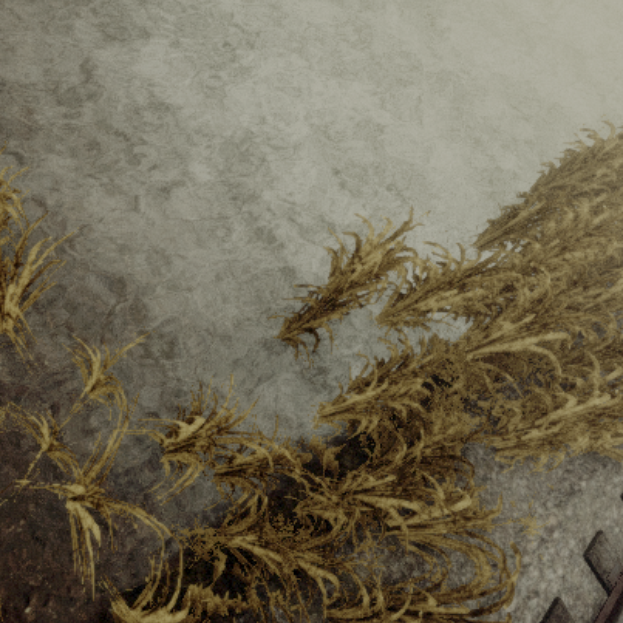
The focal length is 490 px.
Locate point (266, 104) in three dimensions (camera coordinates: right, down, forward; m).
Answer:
(-0.68, -3.01, 6.90)

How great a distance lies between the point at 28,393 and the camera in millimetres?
4159

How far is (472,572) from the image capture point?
17.4 feet

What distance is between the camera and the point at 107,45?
5743 millimetres

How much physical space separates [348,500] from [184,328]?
2332 mm

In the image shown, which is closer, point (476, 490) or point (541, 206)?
point (476, 490)

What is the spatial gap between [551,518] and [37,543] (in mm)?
5183

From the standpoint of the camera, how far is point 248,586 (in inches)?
172

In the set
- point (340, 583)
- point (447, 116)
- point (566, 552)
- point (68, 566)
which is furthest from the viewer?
point (447, 116)

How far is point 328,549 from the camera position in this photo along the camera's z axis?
13.3 feet

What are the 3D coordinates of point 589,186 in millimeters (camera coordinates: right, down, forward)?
(4521, -2144, 8876)

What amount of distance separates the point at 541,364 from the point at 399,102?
477 centimetres

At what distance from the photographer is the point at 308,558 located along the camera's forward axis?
12.8ft

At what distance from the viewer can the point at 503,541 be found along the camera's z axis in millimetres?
5629

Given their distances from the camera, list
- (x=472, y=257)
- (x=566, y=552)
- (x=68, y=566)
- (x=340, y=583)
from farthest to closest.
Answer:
(x=472, y=257), (x=566, y=552), (x=340, y=583), (x=68, y=566)

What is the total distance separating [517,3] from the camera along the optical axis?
12460 millimetres

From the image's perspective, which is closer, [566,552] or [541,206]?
[566,552]

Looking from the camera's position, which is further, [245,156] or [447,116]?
[447,116]

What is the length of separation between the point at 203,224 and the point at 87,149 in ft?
5.15

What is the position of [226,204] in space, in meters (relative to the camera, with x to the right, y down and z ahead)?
(-1.09, -1.34, 5.96)

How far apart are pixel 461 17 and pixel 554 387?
8581 mm

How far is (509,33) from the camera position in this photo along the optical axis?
38.2 feet

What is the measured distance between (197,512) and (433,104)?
783cm
